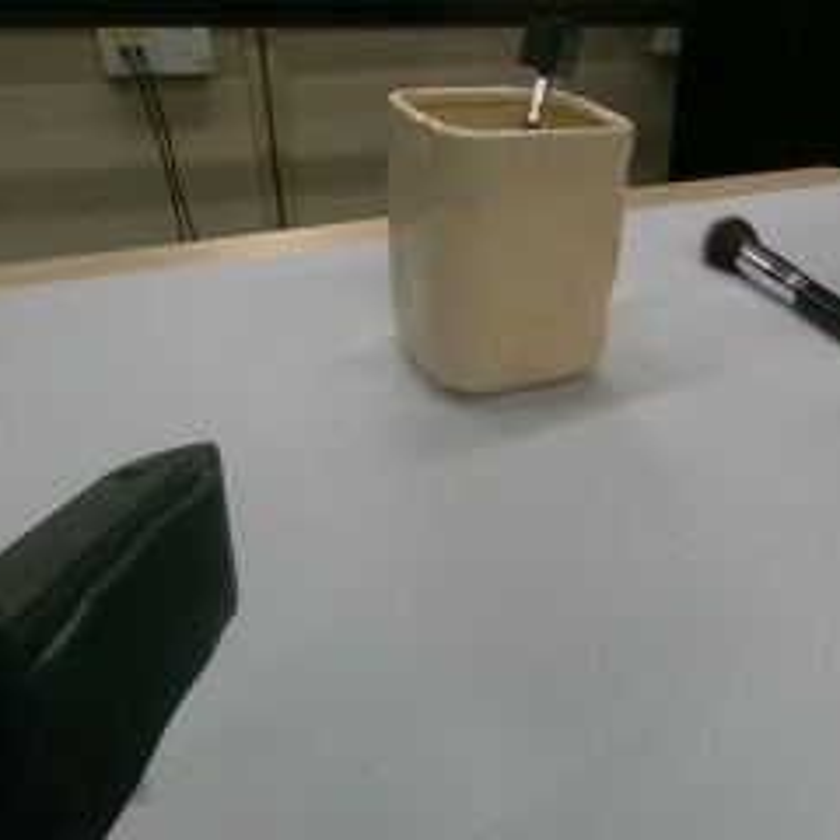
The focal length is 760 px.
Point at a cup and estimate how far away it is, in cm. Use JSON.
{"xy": [505, 239], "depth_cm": 27.8}
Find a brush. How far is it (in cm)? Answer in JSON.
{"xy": [817, 302], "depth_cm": 39.5}
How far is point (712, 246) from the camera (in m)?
0.454
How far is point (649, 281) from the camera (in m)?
0.438
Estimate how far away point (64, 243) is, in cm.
132.0
